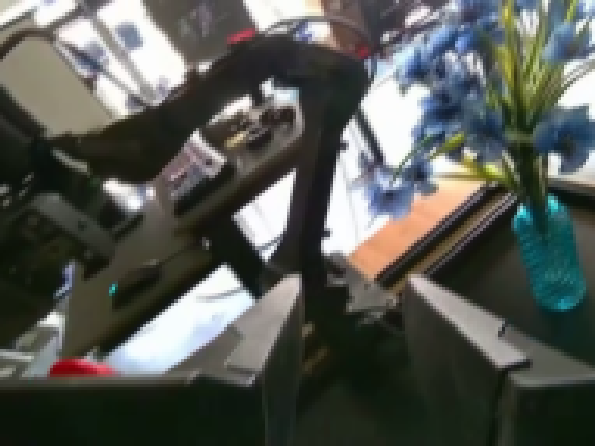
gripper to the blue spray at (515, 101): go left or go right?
Right.
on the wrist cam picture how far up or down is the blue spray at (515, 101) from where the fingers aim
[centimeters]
3.8 cm up.
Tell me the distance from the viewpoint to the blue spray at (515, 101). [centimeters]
Approximately 27.8 cm.
